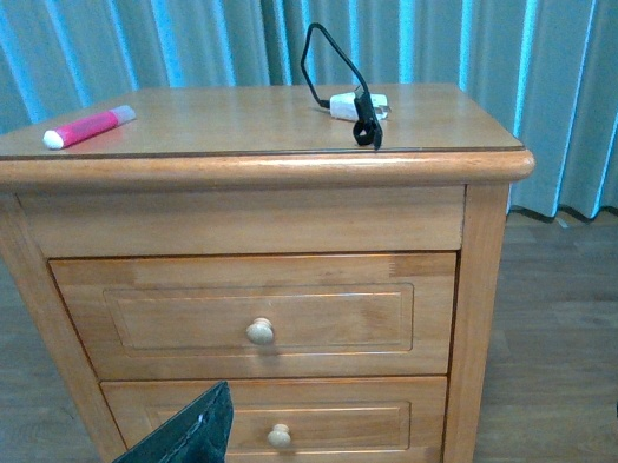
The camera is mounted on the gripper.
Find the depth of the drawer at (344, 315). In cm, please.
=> 45.2 cm
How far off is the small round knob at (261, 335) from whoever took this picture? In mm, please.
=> 440 mm
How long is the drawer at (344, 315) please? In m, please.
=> 0.364 m
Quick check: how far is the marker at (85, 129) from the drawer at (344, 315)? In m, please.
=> 0.283 m
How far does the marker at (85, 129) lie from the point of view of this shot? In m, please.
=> 0.407 m
